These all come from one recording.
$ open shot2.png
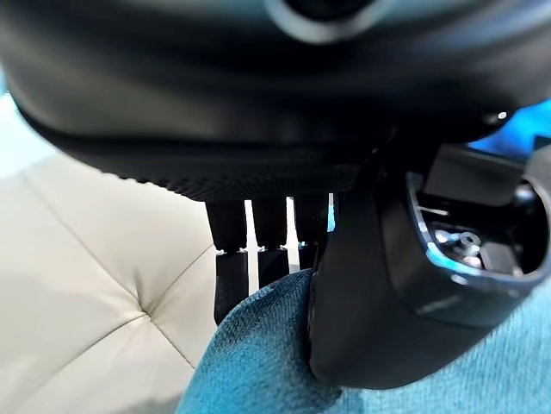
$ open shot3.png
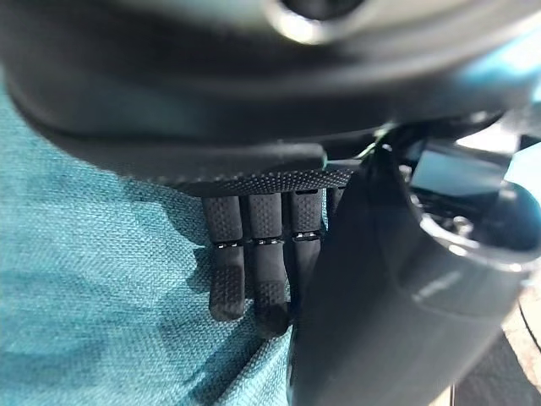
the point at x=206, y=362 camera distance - 10.5 centimetres
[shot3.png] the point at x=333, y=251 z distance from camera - 6.6 centimetres
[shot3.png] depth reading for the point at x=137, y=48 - 4.1 centimetres
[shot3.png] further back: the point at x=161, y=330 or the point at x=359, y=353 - the point at x=161, y=330
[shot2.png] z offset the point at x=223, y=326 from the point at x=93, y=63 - 3.8 centimetres
